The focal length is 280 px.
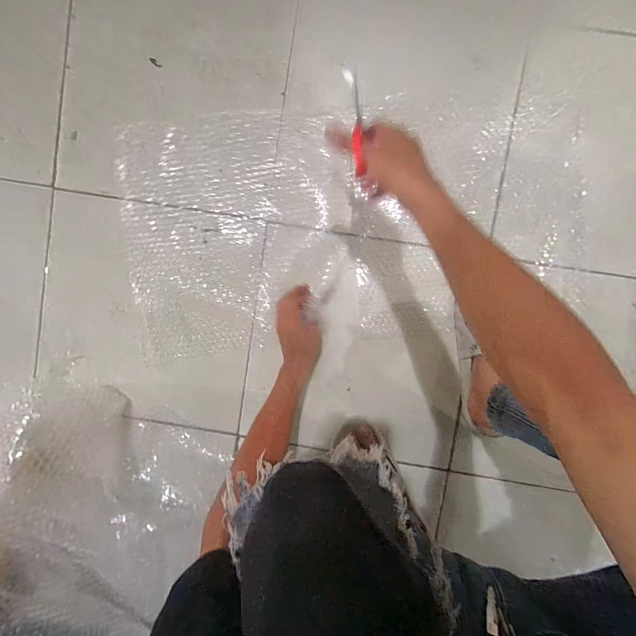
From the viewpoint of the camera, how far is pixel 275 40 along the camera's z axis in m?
0.499

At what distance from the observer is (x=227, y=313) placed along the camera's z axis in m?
0.518

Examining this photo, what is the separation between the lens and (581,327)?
21.9 cm

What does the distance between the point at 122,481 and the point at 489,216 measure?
2.601ft

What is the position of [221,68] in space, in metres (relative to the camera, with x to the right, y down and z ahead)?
(-0.168, -0.432, 0.496)

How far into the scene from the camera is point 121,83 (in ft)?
1.635

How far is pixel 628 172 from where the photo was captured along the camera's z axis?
1.580ft

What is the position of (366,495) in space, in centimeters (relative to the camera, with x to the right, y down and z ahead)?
(3.5, 13.0, 20.2)

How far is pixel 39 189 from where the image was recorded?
1.656 ft

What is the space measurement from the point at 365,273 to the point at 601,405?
0.352m

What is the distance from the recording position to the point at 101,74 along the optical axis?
498mm

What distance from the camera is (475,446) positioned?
51.8 cm

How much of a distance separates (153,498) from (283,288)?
0.441m

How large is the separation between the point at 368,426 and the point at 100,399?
1.538 ft

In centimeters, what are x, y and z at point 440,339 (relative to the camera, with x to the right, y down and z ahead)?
(21.9, 4.1, 50.6)

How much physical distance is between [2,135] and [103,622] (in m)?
0.861

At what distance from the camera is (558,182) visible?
0.489 metres

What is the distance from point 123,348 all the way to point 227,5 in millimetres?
637
